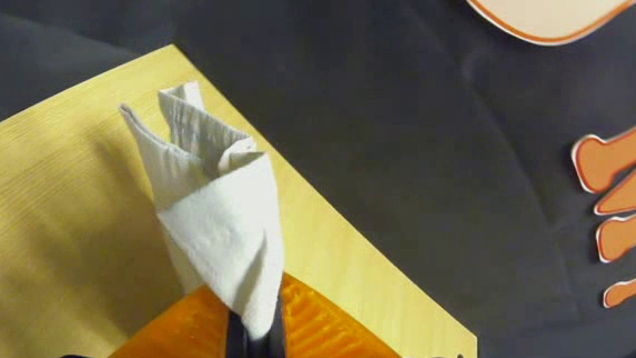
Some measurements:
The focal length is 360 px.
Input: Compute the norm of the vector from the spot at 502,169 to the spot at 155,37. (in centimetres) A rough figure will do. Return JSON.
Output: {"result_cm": 58}
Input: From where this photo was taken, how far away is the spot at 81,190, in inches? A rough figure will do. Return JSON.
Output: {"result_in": 11}
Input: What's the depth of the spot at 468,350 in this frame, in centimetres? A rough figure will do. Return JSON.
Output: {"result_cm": 78}
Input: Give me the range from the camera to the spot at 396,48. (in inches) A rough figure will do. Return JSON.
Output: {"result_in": 16}
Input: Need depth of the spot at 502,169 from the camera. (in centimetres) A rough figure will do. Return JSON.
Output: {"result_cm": 48}
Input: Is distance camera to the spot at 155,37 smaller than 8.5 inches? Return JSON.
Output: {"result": false}
